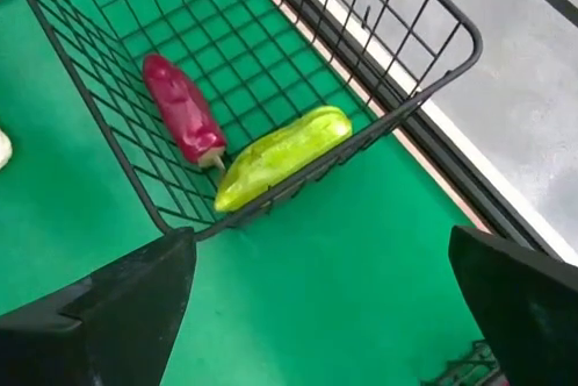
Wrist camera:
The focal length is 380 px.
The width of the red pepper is 4.1 centimetres.
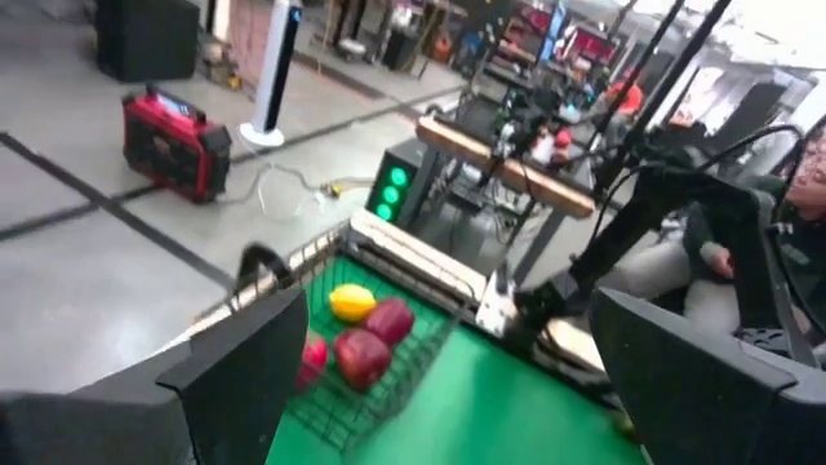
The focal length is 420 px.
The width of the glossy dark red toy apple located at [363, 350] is 7.5 centimetres.
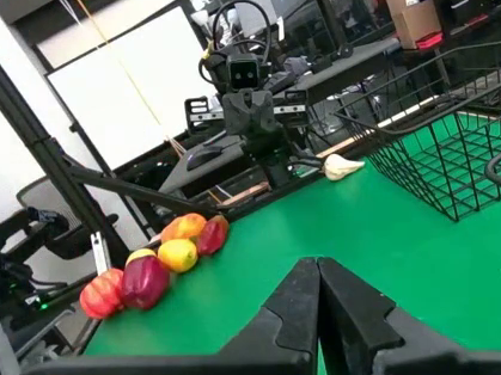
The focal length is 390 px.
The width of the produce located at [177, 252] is 6.6 centimetres.
